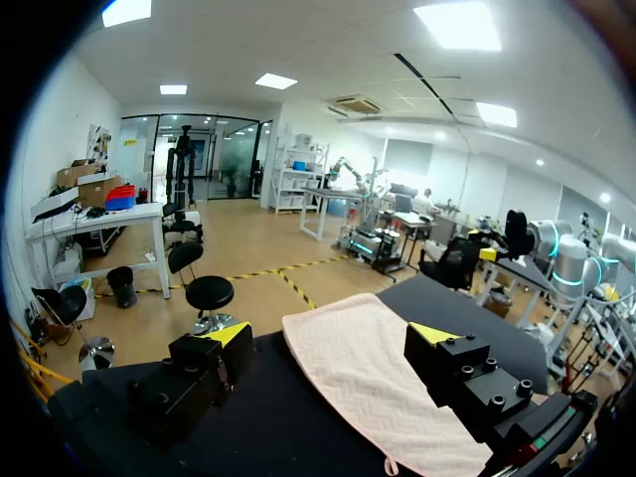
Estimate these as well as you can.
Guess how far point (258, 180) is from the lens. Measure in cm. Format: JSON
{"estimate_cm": 411.7}
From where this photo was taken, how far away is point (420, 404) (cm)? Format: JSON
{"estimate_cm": 27.7}
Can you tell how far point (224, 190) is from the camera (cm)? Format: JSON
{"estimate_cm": 385.7}
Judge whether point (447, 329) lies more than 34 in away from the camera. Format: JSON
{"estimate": false}
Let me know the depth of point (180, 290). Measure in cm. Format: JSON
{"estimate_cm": 139.9}
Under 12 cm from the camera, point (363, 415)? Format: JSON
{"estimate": false}
